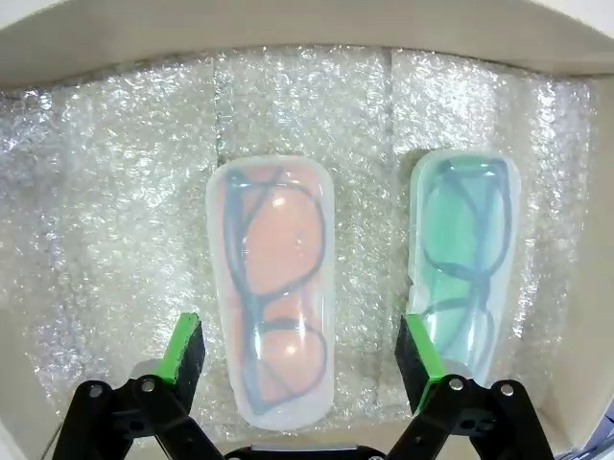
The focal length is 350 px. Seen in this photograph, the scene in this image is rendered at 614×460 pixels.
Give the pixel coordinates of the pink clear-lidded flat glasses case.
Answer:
[272,287]

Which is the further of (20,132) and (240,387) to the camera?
(240,387)

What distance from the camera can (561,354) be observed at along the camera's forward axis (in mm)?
190

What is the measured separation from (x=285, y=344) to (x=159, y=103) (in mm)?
156

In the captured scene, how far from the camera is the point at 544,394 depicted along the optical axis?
0.201 m

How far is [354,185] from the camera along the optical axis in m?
0.182

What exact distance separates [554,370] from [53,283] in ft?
1.126

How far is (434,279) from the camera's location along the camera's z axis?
181mm

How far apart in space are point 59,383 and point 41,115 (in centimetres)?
16.8

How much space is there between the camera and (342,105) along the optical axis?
0.169 meters

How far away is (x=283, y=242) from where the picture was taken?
0.188 m

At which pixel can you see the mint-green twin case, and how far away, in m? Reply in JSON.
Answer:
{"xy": [465, 250], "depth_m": 0.175}

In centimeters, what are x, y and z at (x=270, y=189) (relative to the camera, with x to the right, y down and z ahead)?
(-2.0, -2.5, 17.9)

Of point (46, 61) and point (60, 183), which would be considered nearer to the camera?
point (46, 61)

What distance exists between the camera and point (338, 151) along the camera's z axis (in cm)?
17.7

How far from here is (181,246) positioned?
0.183 metres

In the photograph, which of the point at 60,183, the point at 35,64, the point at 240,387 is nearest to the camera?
the point at 35,64

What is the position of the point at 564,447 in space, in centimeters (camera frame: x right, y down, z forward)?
(18.4, 15.1, 16.4)

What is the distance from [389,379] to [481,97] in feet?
0.622
